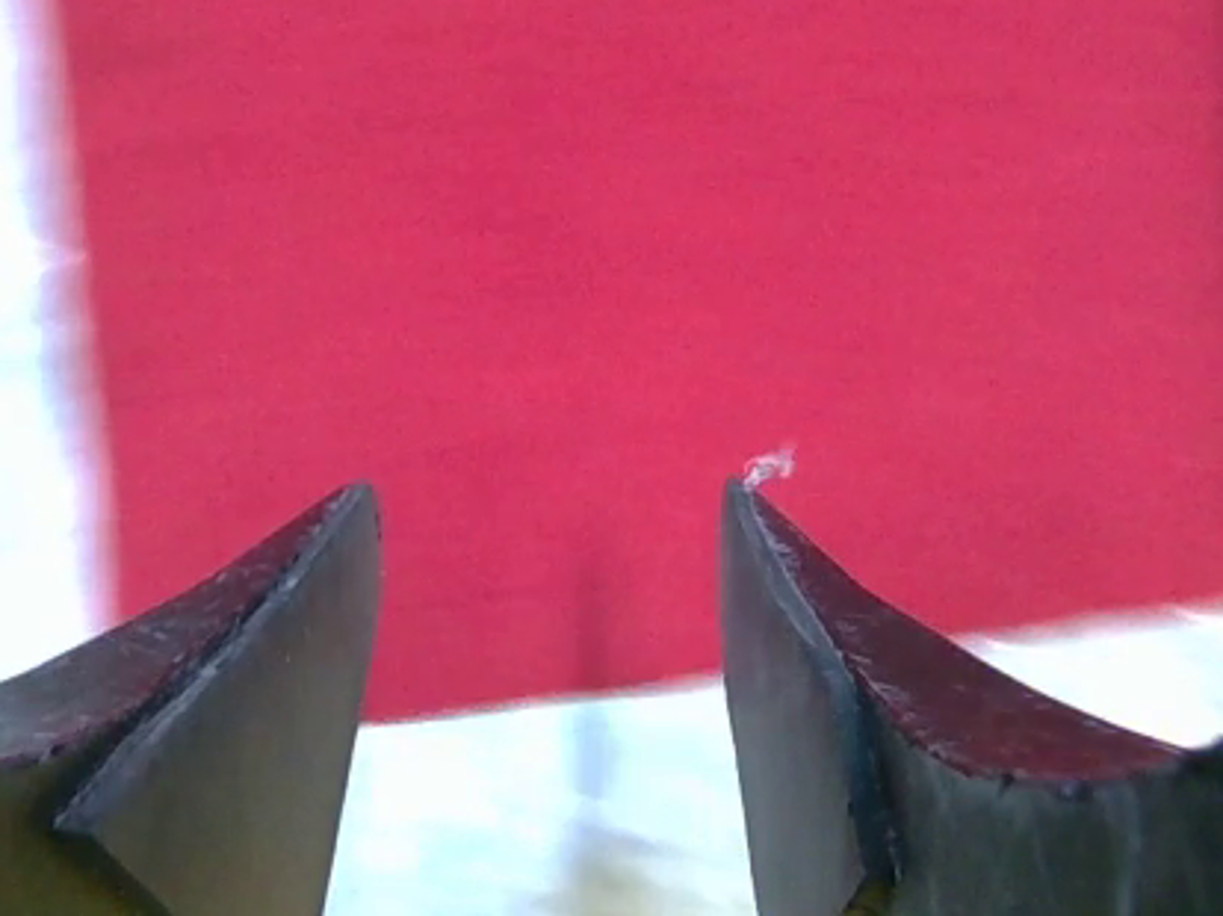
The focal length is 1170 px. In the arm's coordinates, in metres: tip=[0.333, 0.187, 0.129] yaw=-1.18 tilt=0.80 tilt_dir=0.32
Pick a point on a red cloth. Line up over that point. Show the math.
Red cloth: at (958, 81)
Spot straight below the gripper: (526, 413)
Offset right in the picture ≈ 0.099 m
Offset up in the picture ≈ 0.076 m
Picture right, in the arm's axes = (cos(yaw), sin(yaw)) = (cos(-1.18), sin(-1.18)) = (0.381, -0.925)
Picture up, in the arm's axes = (-sin(yaw), cos(yaw)) = (0.925, 0.381)
Move = offset right · picture right + offset up · picture up = 0.099 · (0.381, -0.925) + 0.076 · (0.925, 0.381) = (0.108, -0.063) m
Goal = tip + move = (0.333, 0.187) + (0.108, -0.063) = (0.441, 0.124) m
Distance to move = √(0.108² + (-0.063)²) = 0.125 m
Lined up before the move (within 0.02 m)? 0.125 ≥ 0.02, so no
